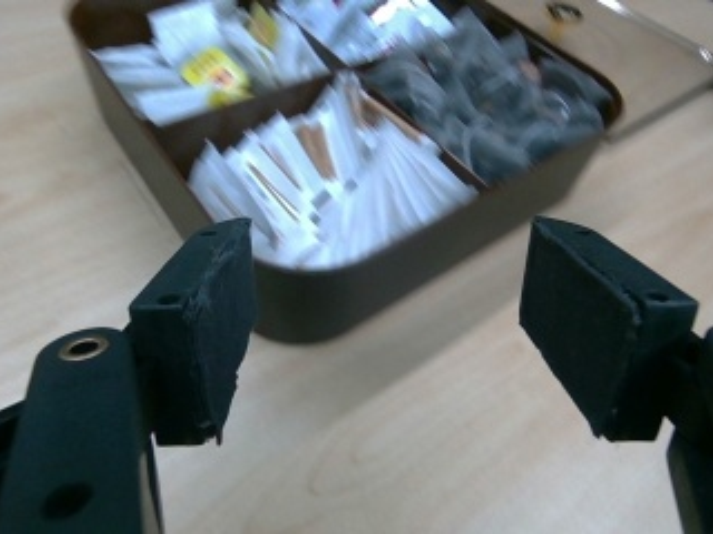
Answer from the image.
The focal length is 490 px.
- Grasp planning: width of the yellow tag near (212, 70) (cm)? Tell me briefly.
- My estimate is 3.2cm.
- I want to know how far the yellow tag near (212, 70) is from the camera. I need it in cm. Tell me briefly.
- Estimated at 28.2cm.
